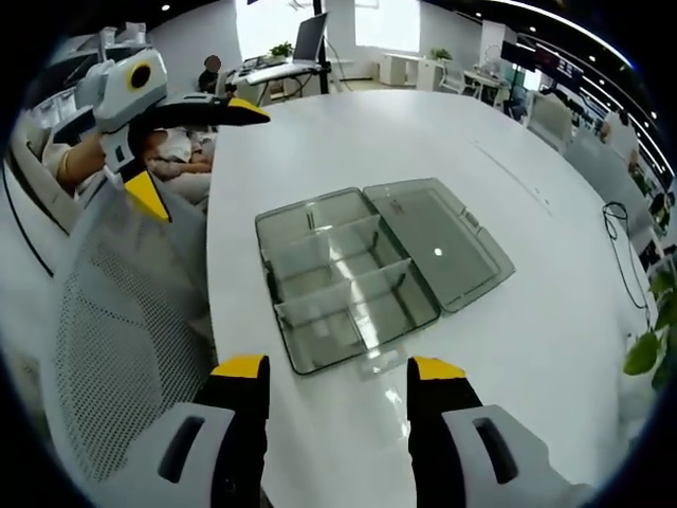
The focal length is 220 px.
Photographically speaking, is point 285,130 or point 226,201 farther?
point 285,130

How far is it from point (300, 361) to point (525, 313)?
0.25 m

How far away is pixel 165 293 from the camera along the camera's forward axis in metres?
0.19

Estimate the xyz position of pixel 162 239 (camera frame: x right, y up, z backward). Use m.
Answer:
(-0.214, 0.023, -0.209)

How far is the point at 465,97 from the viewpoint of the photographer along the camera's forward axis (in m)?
0.75

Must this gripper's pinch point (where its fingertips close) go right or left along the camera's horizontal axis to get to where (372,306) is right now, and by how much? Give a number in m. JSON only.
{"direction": "right", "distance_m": 0.027}

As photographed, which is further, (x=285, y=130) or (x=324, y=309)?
(x=285, y=130)

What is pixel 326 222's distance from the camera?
257 millimetres

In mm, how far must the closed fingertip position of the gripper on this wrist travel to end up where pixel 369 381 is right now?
62

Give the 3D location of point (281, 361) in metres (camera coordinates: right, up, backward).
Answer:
(-0.051, -0.090, -0.178)

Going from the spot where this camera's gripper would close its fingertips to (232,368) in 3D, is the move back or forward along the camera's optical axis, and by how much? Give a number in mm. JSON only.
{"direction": "back", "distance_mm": 45}

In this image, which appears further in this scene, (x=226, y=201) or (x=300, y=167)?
(x=300, y=167)

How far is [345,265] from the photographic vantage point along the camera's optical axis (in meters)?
0.23

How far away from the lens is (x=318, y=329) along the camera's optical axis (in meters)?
0.19

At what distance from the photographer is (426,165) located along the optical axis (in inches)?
13.44

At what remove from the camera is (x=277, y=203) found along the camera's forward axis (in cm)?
29.3

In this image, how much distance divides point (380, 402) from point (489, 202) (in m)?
0.32

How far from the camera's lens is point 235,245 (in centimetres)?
25.5

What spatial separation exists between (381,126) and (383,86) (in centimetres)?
436.2

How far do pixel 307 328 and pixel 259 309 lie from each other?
0.05 meters

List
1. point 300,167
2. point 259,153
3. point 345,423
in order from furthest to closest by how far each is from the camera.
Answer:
point 259,153, point 300,167, point 345,423

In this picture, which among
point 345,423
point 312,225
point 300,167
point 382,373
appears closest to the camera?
point 345,423

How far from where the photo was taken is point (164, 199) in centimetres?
22.2

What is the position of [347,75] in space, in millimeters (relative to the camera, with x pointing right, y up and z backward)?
(170, 3795, -3490)

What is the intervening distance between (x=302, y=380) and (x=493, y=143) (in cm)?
65.5

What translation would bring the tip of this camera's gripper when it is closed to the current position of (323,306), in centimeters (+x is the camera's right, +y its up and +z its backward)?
(-1.7, 2.3, -5.7)

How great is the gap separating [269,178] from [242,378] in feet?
1.05
